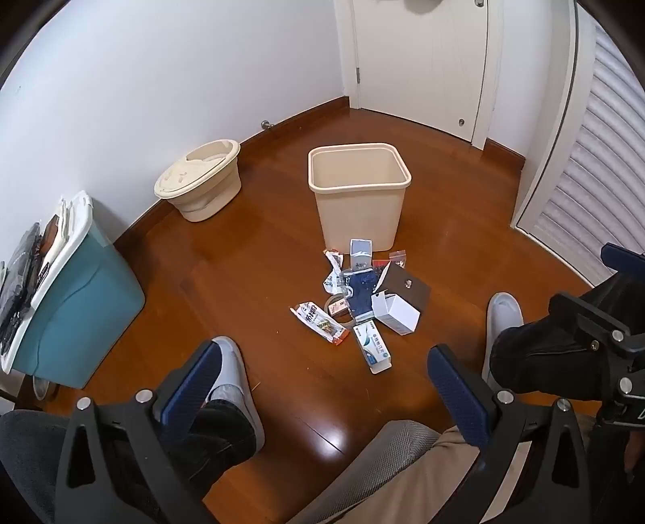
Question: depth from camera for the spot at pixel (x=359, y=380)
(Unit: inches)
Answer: around 20.7 inches

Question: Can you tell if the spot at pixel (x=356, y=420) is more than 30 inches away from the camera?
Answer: no

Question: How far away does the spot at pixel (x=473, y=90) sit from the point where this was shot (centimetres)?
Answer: around 85.7 centimetres

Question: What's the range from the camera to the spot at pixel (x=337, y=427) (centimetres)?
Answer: around 46.6 centimetres

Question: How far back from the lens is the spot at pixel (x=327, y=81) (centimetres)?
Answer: around 123.3 centimetres

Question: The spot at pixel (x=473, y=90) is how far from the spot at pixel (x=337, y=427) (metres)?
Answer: around 1.564 metres

